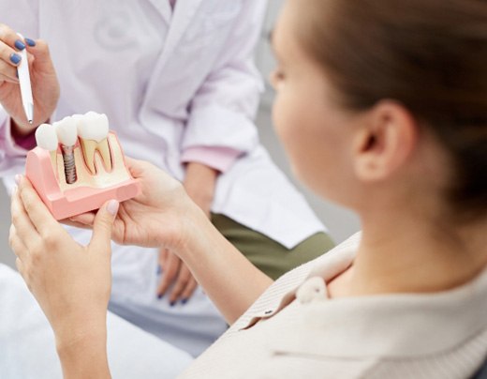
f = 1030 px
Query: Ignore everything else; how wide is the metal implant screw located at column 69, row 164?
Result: 1.1 centimeters, roughly.
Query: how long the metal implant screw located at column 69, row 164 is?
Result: close to 4.1 centimeters
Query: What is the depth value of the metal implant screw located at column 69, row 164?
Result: Its depth is about 111.8 centimeters.
